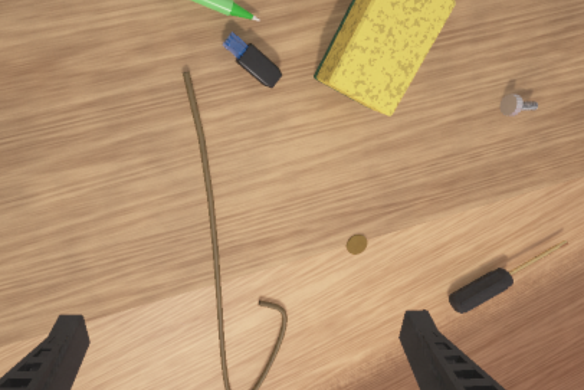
gripper centering move for the sponge near (384, 36) (cm; positive means right and up) = (+9.9, +6.4)
the point at (7, 307) left/right of gripper = left
gripper advance to level with the sponge near (384, 36) (cm) = 20.0
the plug near (253, 61) gripper-relative location (cm; use signs: + is right and up and forward) = (+0.6, +4.7, +20.5)
the screwdriver near (491, 284) sideways distance from gripper (cm; count right as positive) = +25.2
offset from gripper axis to the bolt near (515, 104) (cm; use signs: + is right and up) = (+23.4, +0.2)
L/R of the coin near (357, 243) w.r.t. gripper = right
